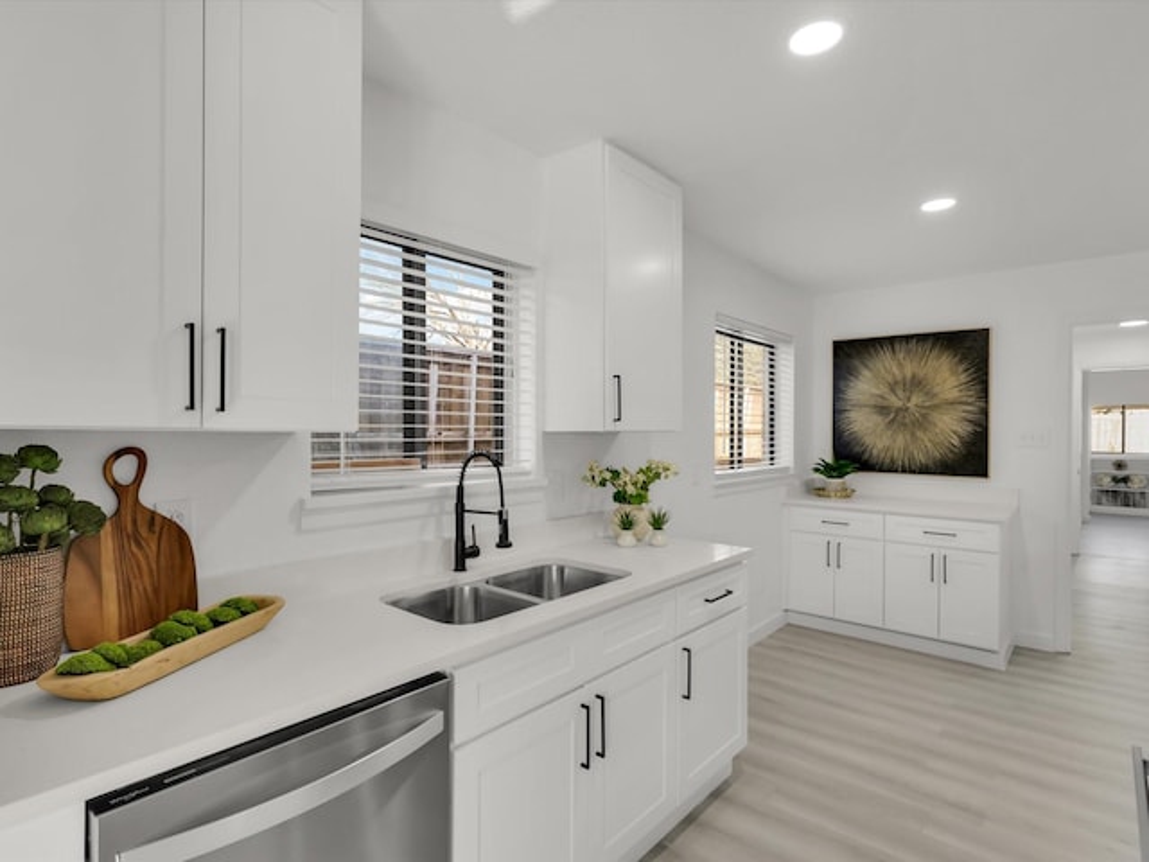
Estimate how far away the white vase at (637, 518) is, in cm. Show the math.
Edge pixels: (611, 523), (649, 523)
Actual size ≈ 15.8 cm
Size in pixels = 649 - 611 = 38 px
Focal length ≈ 620 px
Distance from the camera = focal length × actual size / size in pixels = 620 × 15.8 / 38 = 257.8 cm
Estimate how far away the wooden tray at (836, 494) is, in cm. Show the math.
Edge pixels: (812, 492), (855, 493)
Actual size ≈ 31.3 cm
Size in pixels = √((855 - 812)² + (493 - 492)²) = 43 px
Distance from the camera = focal length × actual size / size in pixels = 620 × 31.3 / 43 = 451.3 cm
